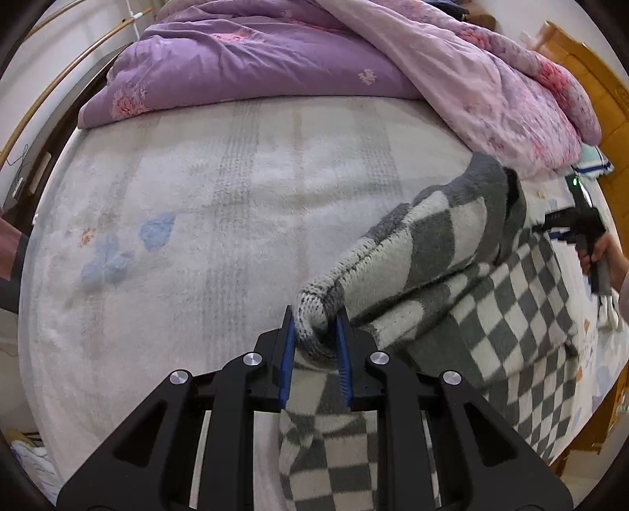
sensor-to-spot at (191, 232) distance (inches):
11.3
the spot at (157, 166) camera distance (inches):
12.7
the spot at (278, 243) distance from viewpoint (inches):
11.5
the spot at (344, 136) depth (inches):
14.4
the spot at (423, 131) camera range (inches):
15.5
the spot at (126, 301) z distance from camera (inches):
9.6
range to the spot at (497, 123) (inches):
14.0
